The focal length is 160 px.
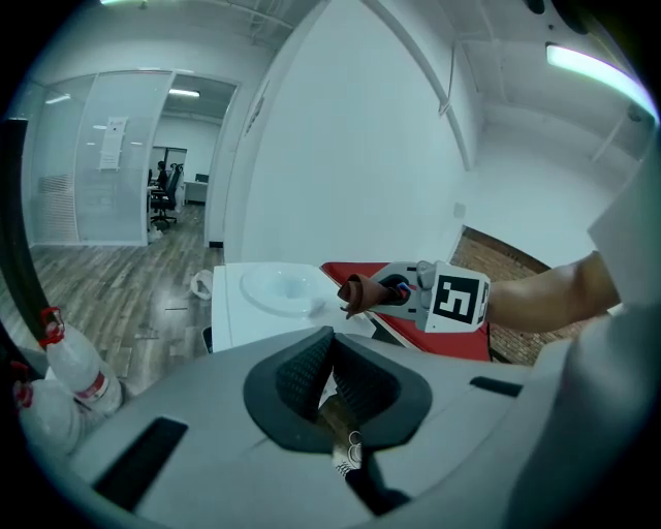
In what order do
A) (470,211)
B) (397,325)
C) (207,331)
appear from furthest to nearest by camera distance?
(470,211)
(207,331)
(397,325)

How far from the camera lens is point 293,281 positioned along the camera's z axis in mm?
336

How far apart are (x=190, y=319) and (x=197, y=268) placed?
2.565ft

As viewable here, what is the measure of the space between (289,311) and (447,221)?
2037 mm

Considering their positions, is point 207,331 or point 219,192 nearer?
point 207,331

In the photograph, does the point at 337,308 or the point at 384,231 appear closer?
the point at 337,308

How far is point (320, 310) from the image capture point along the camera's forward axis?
0.286 metres

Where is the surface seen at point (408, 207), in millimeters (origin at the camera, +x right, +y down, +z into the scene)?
(527, -367, 974)

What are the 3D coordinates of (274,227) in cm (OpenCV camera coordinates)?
(-20.5, -11.9, 53.7)

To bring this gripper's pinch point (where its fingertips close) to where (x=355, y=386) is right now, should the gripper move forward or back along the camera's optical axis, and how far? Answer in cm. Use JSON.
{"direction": "back", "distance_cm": 3.3}

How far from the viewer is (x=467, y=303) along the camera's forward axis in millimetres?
152

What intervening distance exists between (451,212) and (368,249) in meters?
1.478

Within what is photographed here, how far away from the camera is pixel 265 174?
0.439m

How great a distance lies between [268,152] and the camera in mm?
410

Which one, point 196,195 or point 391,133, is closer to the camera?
point 391,133

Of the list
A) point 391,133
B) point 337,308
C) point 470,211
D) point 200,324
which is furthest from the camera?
point 470,211

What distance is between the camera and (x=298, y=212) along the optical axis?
566 mm

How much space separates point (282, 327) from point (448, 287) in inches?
9.49

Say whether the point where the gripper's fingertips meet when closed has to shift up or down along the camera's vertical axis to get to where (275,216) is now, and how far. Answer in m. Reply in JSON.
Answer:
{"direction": "up", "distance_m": 0.209}

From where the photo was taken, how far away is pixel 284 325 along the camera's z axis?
22.5 cm

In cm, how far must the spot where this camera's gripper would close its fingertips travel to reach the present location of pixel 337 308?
21.1

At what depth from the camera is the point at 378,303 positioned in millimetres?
269

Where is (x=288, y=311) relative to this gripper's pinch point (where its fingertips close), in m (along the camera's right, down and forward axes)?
(-0.078, 0.030, 0.134)

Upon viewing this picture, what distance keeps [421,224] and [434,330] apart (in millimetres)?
1264

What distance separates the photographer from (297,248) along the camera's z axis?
63.3 centimetres

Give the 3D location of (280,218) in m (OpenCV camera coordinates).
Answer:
(-0.182, -0.151, 0.534)

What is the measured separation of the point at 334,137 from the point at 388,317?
694mm
